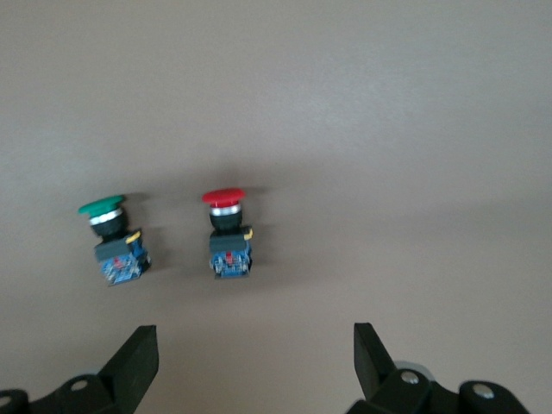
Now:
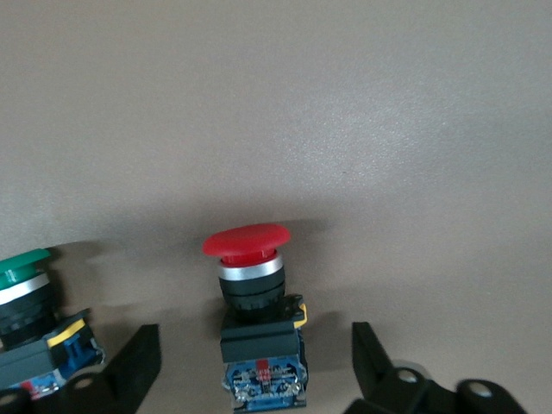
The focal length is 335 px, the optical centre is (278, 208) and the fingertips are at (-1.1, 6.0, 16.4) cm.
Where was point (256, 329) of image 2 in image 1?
[226, 237]
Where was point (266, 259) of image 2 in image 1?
[232, 205]
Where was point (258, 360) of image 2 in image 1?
[226, 252]
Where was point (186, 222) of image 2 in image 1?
[194, 184]
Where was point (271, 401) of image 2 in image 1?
[232, 273]
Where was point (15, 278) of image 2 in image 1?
[109, 209]
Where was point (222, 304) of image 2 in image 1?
[211, 228]
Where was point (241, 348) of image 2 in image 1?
[218, 246]
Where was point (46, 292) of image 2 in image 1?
[122, 217]
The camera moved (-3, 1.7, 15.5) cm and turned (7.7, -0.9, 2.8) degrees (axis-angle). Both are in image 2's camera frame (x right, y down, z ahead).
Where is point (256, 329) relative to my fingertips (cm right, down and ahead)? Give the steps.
Match in image 1: (226, 237)
Lens distortion: small
With the camera's turn undone = (226, 237) rotated by (-7.7, 0.9, -2.8) degrees = (233, 285)
Shift in y = 285 - 329 = -44 px
Pixels from centre = 285 - 208 = 77 px
Depth = (focal length × move down - pixels from centre × move ahead) / shift = (335 × 1.7 - 77 × 15.5) / (-44) = (569.5 - 1193.5) / (-44) = -624 / (-44) = 14.2 cm
Right of the camera = (x - centre x) × depth / focal length = (256 - 278) × 14.2 / 335 = -0.9 cm
Down from the camera = (y - centre y) × depth / focal length = (329 - 208) × 14.2 / 335 = 5.1 cm
Offset = (right, down, depth) - fingertips = (-0.9, 5.1, 14.2) - (-1.1, 6.0, 16.4) = (0.2, -0.9, -2.2) cm
Between the fingers? maybe
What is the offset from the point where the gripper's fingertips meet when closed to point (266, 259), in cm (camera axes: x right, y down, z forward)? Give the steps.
Match in image 1: (232, 205)
Lens distortion: small, but there's too little parallax to triangulate reliably
Estimated depth ≈ 14.9 cm
Right of the camera = (x - centre x) × depth / focal length = (266 - 278) × 14.9 / 335 = -0.5 cm
Down from the camera = (y - centre y) × depth / focal length = (259 - 208) × 14.9 / 335 = 2.3 cm
Offset = (right, down, depth) - fingertips = (-0.5, 2.3, 14.9) - (-1.1, 6.0, 16.4) = (0.6, -3.7, -1.5) cm
Between the fingers? no
